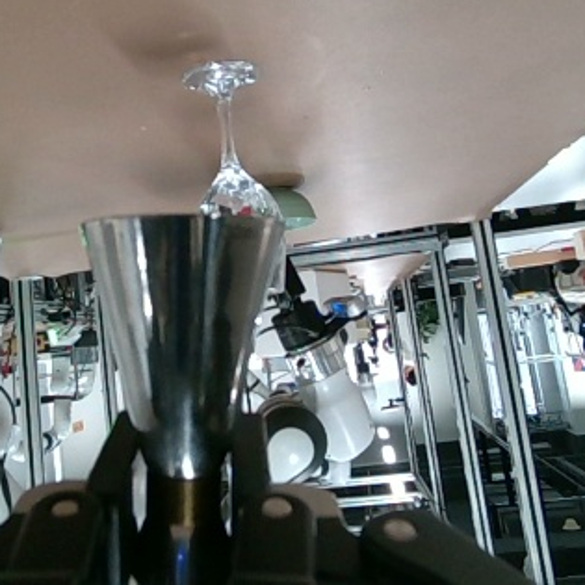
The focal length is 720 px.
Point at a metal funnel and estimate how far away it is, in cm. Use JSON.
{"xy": [182, 279], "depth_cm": 12.5}
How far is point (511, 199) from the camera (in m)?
1.581
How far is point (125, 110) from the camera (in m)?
0.700
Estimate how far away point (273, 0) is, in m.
0.510
